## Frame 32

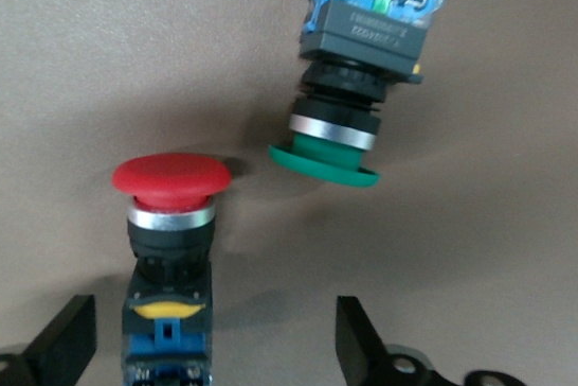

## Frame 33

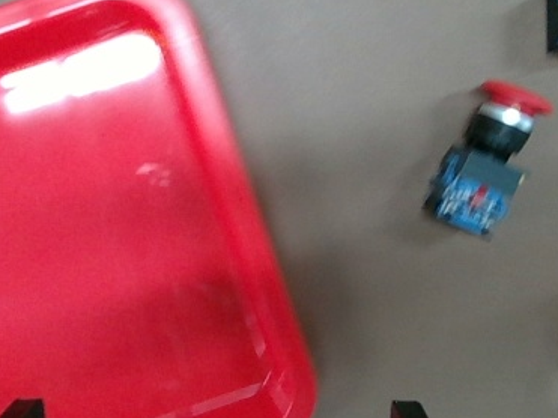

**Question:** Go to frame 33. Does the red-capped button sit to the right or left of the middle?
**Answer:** right

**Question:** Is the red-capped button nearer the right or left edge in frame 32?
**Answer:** left

